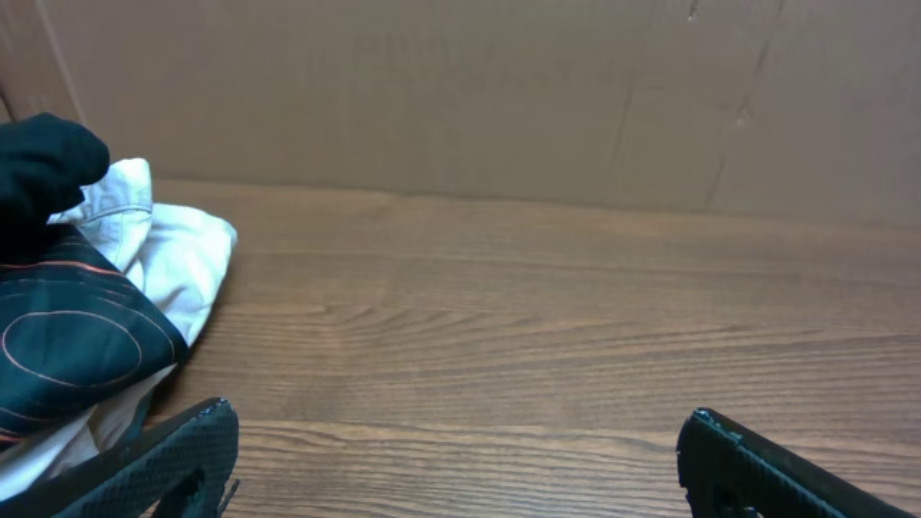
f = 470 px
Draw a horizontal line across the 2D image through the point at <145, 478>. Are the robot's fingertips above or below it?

Above.

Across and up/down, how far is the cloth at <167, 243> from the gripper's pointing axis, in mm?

Left: 220 millimetres and down: 69 millimetres.

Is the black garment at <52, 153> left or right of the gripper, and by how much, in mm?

Left: 209 millimetres.

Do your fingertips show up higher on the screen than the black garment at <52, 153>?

No.

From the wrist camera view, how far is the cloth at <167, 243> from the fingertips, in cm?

Approx. 33.7 centimetres.

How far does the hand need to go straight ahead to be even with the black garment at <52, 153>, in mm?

Approx. 165 millimetres.

